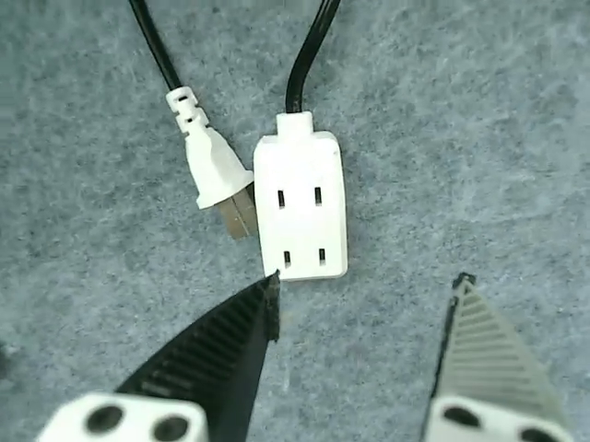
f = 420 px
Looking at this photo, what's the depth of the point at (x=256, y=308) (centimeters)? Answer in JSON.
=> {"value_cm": 11}
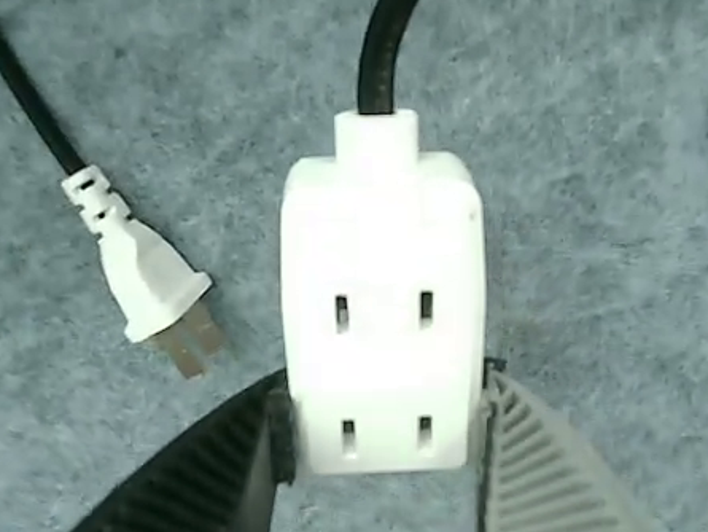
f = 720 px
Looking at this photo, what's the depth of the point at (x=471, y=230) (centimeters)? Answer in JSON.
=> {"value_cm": 10}
